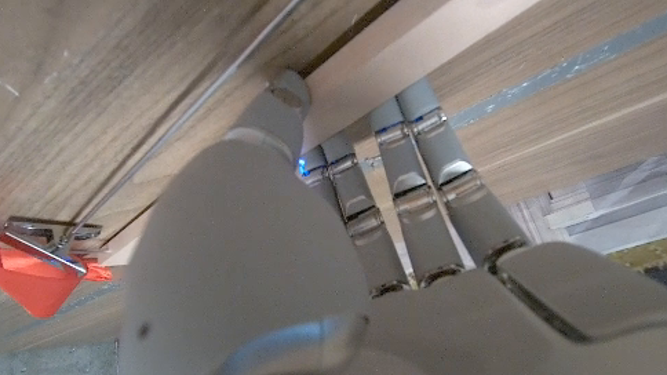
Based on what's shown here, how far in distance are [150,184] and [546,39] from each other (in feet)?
0.676

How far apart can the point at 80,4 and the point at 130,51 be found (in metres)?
0.016

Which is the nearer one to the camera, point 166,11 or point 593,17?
point 166,11

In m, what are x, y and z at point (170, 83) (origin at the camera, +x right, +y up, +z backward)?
(-0.062, 0.036, -0.117)

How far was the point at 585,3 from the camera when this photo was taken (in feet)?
0.426

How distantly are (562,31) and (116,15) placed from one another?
171 mm

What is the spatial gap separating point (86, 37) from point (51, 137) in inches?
2.18

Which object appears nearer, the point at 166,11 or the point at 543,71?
the point at 166,11

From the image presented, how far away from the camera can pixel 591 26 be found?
14.1 cm

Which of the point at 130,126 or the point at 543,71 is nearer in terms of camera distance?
the point at 130,126

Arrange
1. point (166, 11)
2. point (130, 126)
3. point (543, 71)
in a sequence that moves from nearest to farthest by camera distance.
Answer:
point (166, 11) < point (130, 126) < point (543, 71)

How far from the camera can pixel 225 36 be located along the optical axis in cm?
10.7

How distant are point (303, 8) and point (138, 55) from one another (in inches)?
2.26

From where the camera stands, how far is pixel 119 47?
10.2cm

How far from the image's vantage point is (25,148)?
128 mm

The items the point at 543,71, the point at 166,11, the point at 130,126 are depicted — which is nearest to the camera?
the point at 166,11

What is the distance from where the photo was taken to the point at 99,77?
10.9 cm

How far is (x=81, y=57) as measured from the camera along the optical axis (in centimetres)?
10.2

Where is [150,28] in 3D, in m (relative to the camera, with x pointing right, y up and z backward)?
(-0.058, 0.046, -0.099)

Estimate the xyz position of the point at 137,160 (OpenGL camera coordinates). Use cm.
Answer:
(-9.6, 1.2, -15.0)

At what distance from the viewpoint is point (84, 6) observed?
0.294ft

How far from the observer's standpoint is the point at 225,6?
0.098 meters

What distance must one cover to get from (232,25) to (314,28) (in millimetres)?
28
